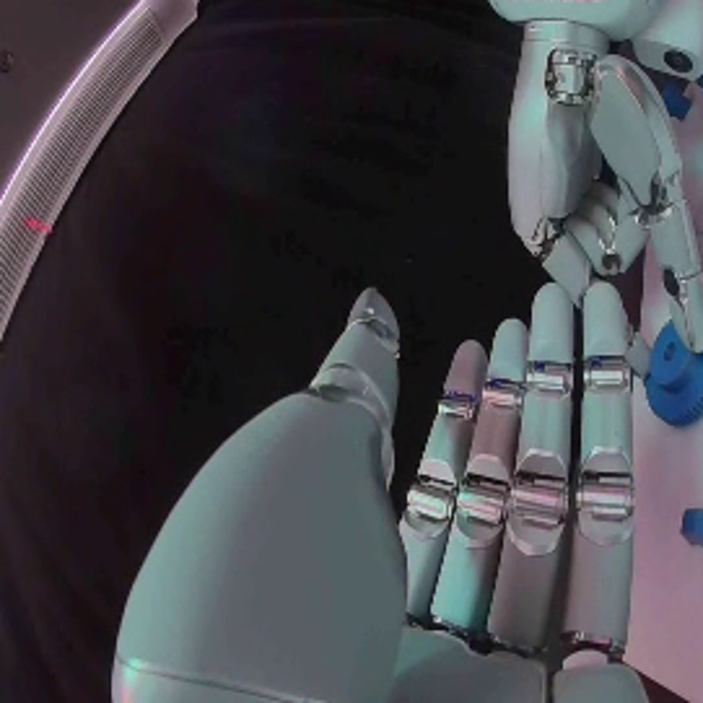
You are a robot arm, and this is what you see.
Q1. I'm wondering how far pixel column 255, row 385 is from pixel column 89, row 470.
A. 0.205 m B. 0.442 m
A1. B

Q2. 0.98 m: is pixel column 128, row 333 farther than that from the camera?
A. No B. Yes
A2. A

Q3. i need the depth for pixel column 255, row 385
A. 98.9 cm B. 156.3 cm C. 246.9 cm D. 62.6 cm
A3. D

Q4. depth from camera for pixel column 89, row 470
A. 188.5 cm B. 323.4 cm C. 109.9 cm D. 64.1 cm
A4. D

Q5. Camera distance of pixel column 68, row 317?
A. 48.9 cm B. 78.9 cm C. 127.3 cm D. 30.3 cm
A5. B

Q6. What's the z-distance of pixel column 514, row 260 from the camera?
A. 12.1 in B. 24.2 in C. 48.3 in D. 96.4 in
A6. B

